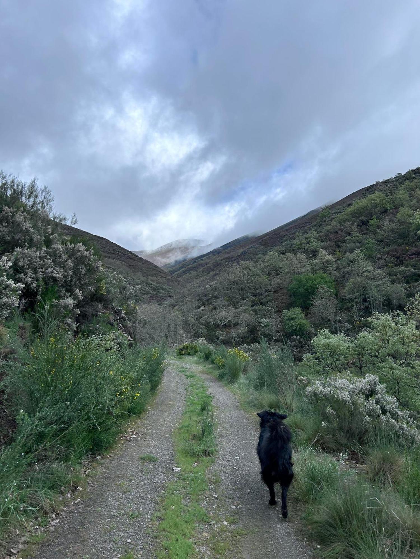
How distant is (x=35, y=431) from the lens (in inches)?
125

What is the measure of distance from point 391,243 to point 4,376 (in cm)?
3969

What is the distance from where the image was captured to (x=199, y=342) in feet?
75.7

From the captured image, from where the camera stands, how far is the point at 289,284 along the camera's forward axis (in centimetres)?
3488

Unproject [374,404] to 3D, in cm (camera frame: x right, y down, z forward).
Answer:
(269, 205, 501)

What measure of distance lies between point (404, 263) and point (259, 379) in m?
28.1

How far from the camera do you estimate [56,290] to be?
8047mm

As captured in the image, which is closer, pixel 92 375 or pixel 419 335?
pixel 92 375

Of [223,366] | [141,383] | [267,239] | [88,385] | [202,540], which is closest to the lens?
[202,540]

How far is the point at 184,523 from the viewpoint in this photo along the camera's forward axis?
304cm

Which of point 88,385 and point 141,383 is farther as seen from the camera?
point 141,383

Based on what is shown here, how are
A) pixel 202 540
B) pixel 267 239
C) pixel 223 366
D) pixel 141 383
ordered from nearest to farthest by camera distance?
pixel 202 540 → pixel 141 383 → pixel 223 366 → pixel 267 239

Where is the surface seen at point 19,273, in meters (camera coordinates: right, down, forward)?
(-4.51, -0.14, 7.24)

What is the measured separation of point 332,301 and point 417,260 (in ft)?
31.7

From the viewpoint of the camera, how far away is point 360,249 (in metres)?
37.3

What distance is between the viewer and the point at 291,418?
5539mm

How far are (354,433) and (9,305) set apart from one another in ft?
21.0

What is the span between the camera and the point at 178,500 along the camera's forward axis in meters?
3.47

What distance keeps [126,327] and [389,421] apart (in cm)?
870

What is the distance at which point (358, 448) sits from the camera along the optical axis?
4.49 m

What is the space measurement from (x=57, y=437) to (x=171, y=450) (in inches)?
80.0

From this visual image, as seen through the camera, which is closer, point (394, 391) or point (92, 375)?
point (92, 375)

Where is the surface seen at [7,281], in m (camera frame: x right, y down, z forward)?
(-3.82, 0.03, 5.78)
